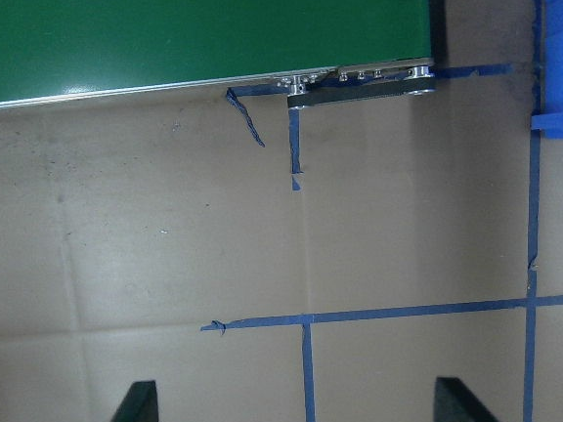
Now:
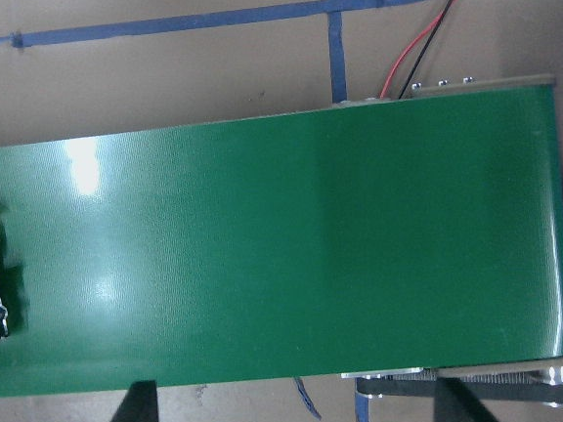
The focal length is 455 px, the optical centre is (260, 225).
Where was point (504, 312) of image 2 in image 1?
[387, 25]
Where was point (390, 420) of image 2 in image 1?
[315, 146]
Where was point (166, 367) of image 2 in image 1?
[149, 70]
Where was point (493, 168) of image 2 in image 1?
out of view
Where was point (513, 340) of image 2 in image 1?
[392, 45]
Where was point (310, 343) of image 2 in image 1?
[252, 50]
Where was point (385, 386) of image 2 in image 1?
[307, 95]
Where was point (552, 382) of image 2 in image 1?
[417, 75]
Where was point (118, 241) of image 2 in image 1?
out of view
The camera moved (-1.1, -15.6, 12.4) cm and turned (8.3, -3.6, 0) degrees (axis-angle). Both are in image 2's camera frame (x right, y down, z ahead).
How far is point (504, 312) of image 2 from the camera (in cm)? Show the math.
Same point in image 1: (387, 25)
Lens distortion: small
With the camera's turn undone = (387, 25) rotated by (-8.3, 3.6, 0) degrees = (411, 96)
Shift in y = 96 - 312 = -216 px
Pixels from centre = 96 - 225 = -129 px
Depth = (focal length * move down - pixels from centre * move ahead) / shift = (455 * (-15.6) - (-129) * 12.4) / (-216) = (-7098 - (-1599.6)) / (-216) = -5498.4 / (-216) = 25.5 cm
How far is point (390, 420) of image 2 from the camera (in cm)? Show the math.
Same point in image 1: (315, 146)
Lens distortion: small
With the camera's turn undone = (315, 146) rotated by (-8.3, 3.6, 0) degrees = (343, 212)
Shift in y = 212 - 420 = -208 px
Pixels from centre = 212 - 225 = -13 px
Depth = (focal length * move down - pixels from centre * move ahead) / shift = (455 * (-15.6) - (-13) * 12.4) / (-208) = (-7098 - (-161.2)) / (-208) = -6936.8 / (-208) = 33.4 cm
